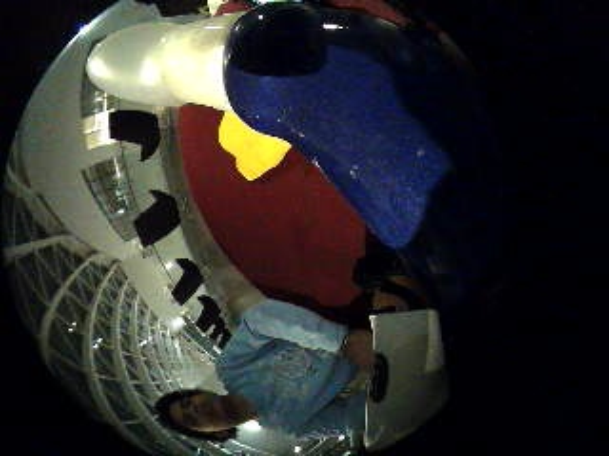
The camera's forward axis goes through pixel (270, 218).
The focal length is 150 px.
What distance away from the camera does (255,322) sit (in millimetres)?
361

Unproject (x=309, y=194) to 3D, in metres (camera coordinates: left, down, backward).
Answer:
(-0.060, -0.036, -0.221)

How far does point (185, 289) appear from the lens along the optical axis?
2.730 meters

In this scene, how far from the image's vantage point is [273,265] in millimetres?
342

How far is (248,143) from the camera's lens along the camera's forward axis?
0.216m

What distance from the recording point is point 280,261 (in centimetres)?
32.1

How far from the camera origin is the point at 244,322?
1.310 feet

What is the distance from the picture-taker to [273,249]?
0.323 m

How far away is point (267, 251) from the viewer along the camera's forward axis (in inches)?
13.28

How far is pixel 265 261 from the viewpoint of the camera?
35.5cm
